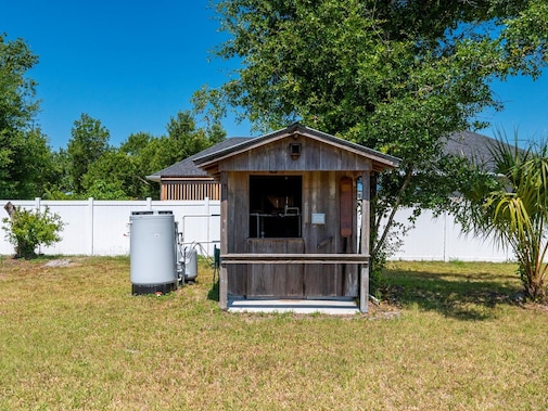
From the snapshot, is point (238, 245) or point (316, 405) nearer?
point (316, 405)

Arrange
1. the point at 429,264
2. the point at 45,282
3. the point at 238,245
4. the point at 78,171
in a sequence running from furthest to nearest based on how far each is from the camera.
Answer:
the point at 78,171, the point at 429,264, the point at 45,282, the point at 238,245

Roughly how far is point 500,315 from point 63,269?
28.4 ft

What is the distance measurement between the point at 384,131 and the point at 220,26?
3635mm

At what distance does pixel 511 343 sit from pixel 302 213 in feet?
10.4

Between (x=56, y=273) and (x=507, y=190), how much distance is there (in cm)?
867

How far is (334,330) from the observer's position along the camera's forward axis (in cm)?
513

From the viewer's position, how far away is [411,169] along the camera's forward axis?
6.39m

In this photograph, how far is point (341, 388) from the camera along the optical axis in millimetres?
3477

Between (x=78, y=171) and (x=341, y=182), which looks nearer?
(x=341, y=182)

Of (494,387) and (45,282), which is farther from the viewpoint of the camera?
(45,282)

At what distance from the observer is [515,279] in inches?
353

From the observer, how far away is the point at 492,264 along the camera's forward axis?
11.3 meters

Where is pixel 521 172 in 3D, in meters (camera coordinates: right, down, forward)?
(3.57, -0.47, 6.26)

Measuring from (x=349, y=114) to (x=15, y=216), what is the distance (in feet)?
29.9

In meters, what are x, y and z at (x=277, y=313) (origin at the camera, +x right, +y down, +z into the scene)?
(0.04, 1.52, 5.82)

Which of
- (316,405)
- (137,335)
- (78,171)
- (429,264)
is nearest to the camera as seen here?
(316,405)

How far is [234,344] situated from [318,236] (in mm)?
2586

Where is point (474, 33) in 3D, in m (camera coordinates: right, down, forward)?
(3.22, -2.78, 6.96)

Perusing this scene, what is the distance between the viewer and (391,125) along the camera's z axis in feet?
19.1

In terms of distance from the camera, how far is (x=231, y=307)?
19.9 feet

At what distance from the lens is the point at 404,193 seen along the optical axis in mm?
6707

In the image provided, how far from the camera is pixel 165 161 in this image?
85.8 ft
